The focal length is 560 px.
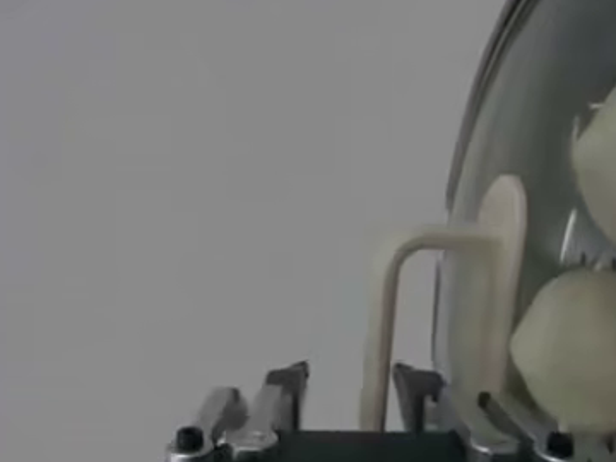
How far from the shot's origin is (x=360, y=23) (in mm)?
481

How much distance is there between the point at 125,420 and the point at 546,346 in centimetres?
41.8

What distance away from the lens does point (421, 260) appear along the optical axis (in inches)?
20.39

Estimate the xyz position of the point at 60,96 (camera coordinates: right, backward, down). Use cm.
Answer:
(-20.8, -48.5, -11.3)

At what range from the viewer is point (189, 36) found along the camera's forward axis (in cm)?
47.4

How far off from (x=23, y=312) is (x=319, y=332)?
26.5cm

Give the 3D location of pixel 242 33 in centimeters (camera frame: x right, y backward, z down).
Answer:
(-5.4, -47.6, -16.5)

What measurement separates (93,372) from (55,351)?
0.038 meters

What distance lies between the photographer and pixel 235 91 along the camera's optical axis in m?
0.483

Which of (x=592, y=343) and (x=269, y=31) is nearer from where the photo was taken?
(x=592, y=343)

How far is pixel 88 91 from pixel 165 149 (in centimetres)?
7.9

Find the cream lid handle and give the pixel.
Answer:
(387, 308)

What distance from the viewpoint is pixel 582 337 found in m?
0.220

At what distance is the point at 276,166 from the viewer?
19.49 inches

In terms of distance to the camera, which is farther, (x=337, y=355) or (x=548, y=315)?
(x=337, y=355)

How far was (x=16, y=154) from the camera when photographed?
0.492 metres

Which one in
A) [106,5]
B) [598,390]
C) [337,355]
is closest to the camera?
[598,390]

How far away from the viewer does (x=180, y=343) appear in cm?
51.5
